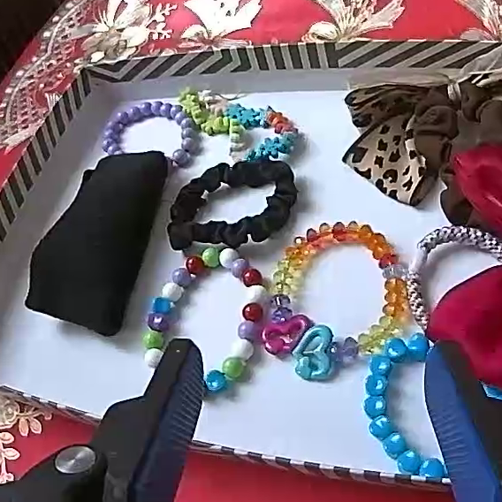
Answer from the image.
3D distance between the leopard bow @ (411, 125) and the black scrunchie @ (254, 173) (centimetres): 8.8
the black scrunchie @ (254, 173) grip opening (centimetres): 6.8
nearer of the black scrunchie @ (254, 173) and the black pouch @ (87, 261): black pouch
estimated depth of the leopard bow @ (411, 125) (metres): 0.286
